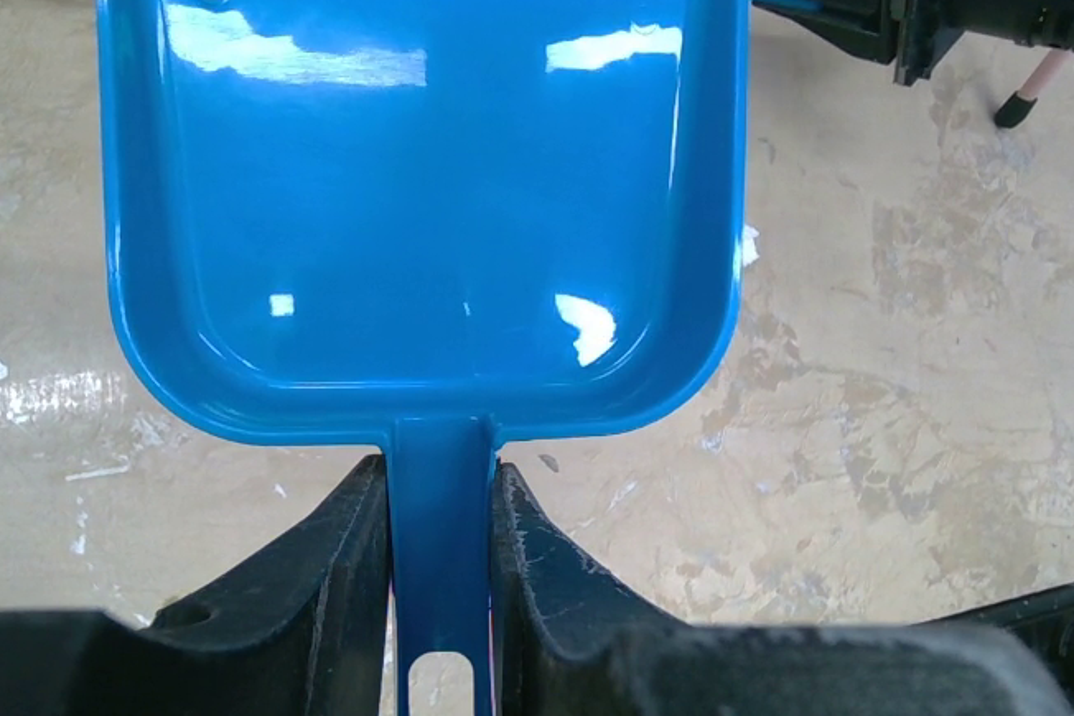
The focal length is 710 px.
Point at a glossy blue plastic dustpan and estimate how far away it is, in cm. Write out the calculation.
Pixel: (425, 135)
Opposite edges: (124, 347), (722, 347)
Apparent size = 722 − 124 = 598 px
True size ≈ 10.9 cm
Depth = focal length × true size ÷ apparent size = 710 × 10.9 ÷ 598 = 12.9 cm
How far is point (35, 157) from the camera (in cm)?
32.6
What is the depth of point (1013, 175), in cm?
57.3
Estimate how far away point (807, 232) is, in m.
0.487
